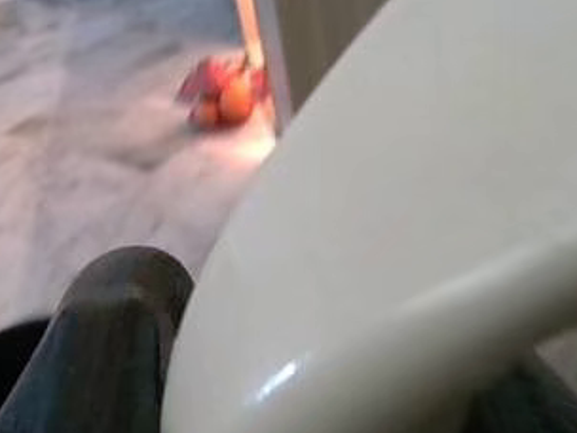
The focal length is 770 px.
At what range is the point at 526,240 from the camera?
5.7cm

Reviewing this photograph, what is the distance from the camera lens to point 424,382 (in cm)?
6.3

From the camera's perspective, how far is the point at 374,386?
63 millimetres

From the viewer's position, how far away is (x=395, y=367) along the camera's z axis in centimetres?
6.2

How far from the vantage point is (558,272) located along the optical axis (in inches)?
2.25

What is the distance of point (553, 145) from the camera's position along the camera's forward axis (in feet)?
0.194

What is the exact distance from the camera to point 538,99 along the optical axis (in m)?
0.061
